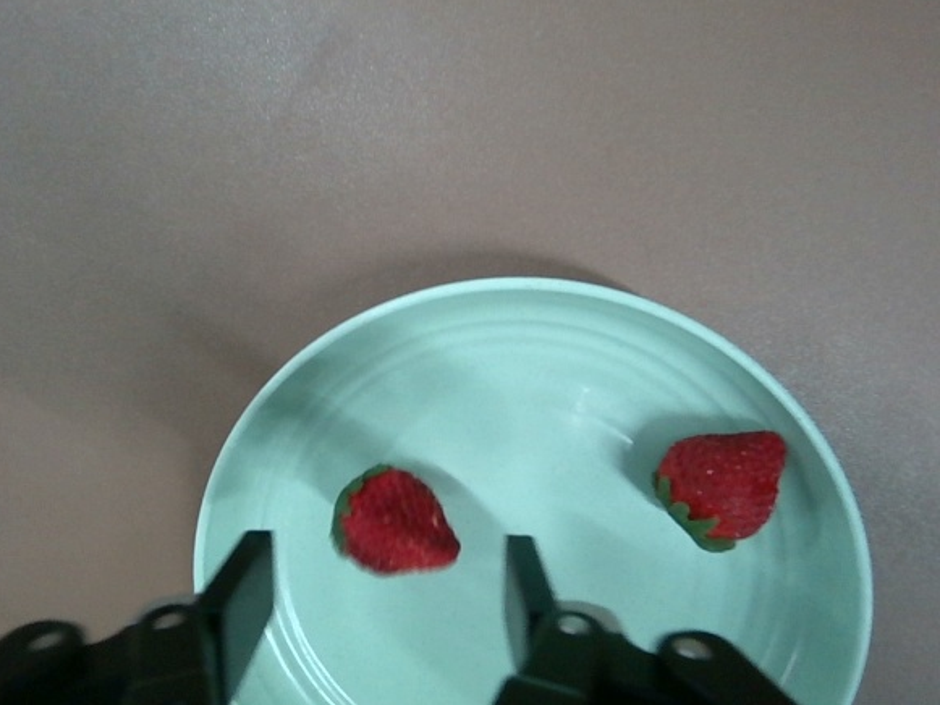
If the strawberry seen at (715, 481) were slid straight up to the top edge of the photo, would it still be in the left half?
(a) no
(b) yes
a

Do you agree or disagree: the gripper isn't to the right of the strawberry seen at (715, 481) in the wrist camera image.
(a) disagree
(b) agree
b

